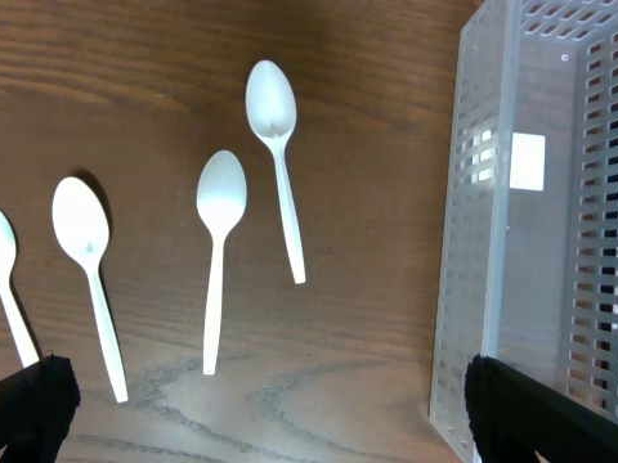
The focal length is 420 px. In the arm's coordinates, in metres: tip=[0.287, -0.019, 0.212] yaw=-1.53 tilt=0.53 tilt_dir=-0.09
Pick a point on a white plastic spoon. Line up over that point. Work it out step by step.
White plastic spoon: pixel (220, 188)
Spot straight below the gripper: (240, 295)
Offset right in the image ≈ -0.017 m
Offset up in the image ≈ 0.081 m
Image right, in the arm's axes = (cos(yaw), sin(yaw)) = (cos(-1.53), sin(-1.53)) = (0.041, -0.999)
Image up, in the arm's axes = (-sin(yaw), cos(yaw)) = (0.999, 0.041)
Move = offset right × image right + offset up × image up = -0.017 × (0.041, -0.999) + 0.081 × (0.999, 0.041) = (0.080, 0.020) m
Target = tip + move = (0.287, -0.019) + (0.080, 0.020) = (0.367, 0.001) m
Length of the move = √(0.080² + 0.020²) = 0.082 m
Lined up before the move (within 0.02 m)? 0.082 ≥ 0.02, so no
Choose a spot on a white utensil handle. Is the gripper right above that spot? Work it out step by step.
White utensil handle: pixel (110, 342)
Spot straight below the gripper: (240, 295)
Offset right in the image ≈ -0.097 m
Offset up in the image ≈ -0.035 m
Image right, in the arm's axes = (cos(yaw), sin(yaw)) = (cos(-1.53), sin(-1.53)) = (0.041, -0.999)
Image up, in the arm's axes = (-sin(yaw), cos(yaw)) = (0.999, 0.041)
Move = offset right × image right + offset up × image up = -0.097 × (0.041, -0.999) + (-0.035) × (0.999, 0.041) = (-0.039, 0.095) m
Target = tip + move = (0.287, -0.019) + (-0.039, 0.095) = (0.248, 0.076) m
Length of the move = √((-0.039)² + 0.095²) = 0.103 m
Lined up (within 0.02 m)? 0.103 ≥ 0.02, so no
